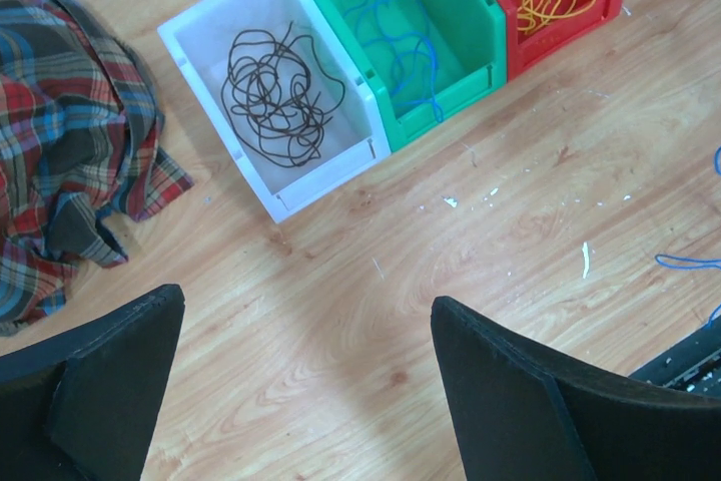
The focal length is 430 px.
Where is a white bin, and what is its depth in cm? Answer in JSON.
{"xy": [200, 32], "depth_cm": 36.2}
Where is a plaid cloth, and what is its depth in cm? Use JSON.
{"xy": [20, 119], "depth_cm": 31.3}
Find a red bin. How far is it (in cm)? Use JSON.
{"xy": [528, 47], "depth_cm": 37.0}
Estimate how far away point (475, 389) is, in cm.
10.8
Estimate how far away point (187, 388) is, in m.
0.411
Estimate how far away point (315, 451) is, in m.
0.405
